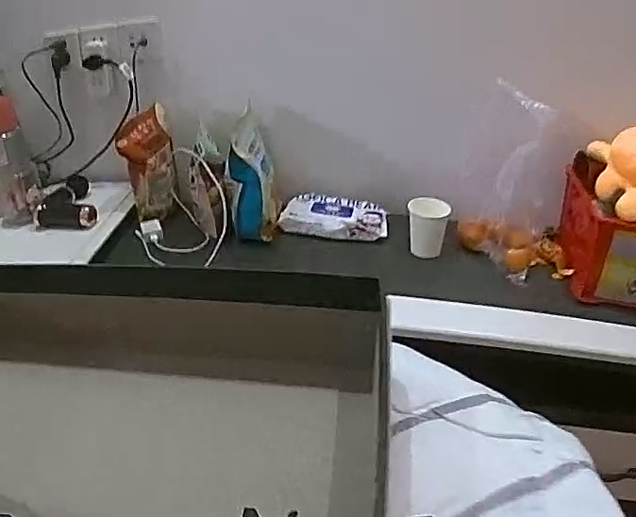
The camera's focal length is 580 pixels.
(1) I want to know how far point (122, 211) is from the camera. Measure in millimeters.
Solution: 1073
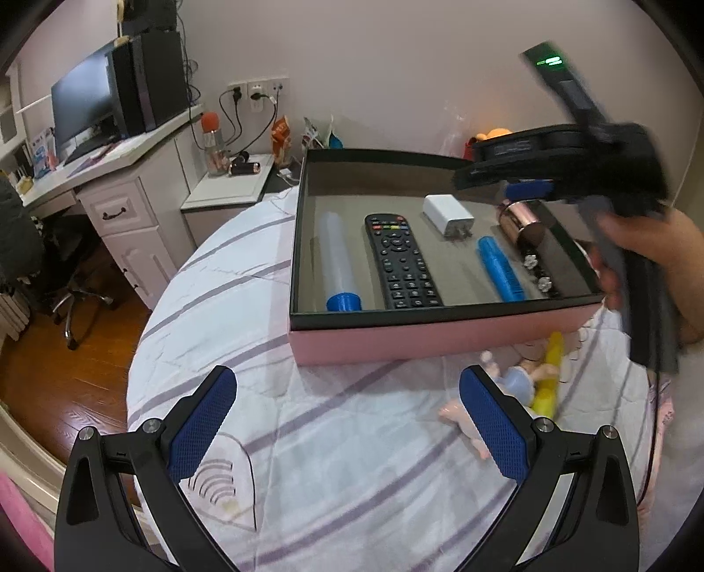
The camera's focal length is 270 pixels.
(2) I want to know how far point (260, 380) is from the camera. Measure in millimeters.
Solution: 170
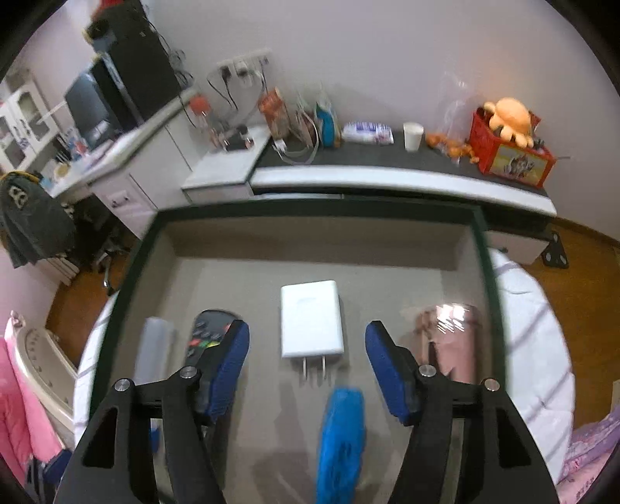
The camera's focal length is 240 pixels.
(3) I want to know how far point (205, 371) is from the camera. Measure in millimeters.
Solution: 74
